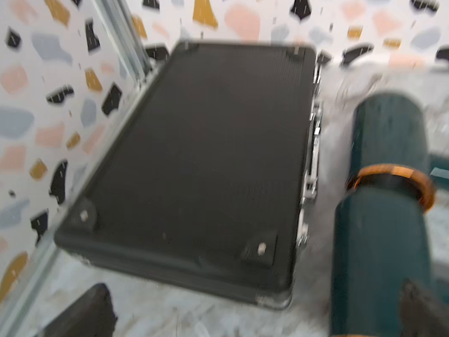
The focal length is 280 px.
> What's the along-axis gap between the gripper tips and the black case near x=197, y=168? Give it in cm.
16.2 centimeters.
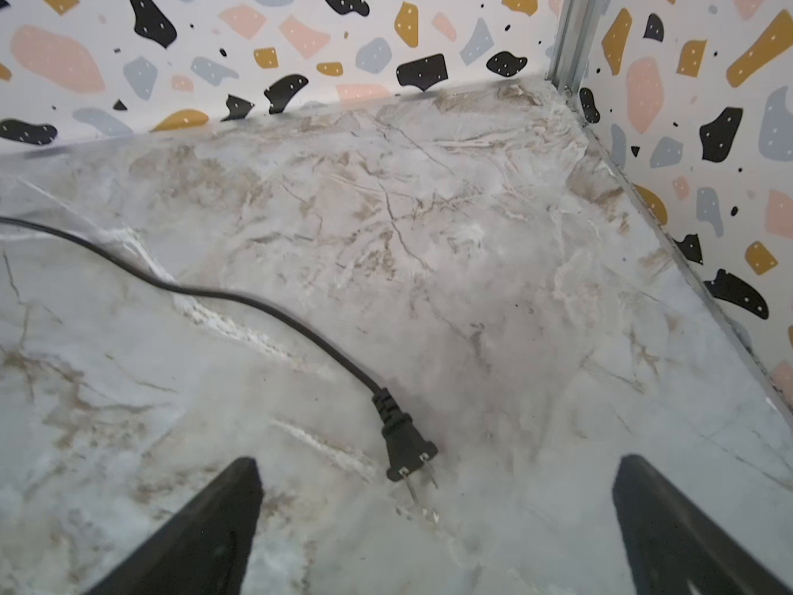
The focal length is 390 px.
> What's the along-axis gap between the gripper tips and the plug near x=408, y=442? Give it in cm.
8.2 centimeters.
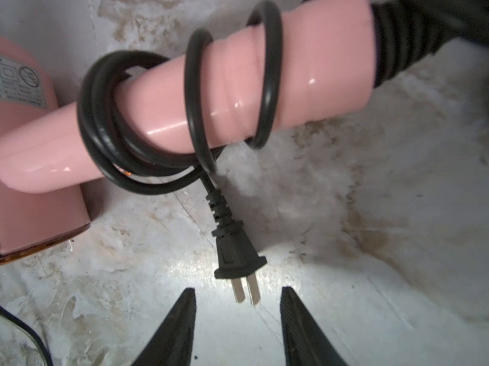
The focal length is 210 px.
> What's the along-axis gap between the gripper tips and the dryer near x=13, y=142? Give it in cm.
3.0 centimeters.
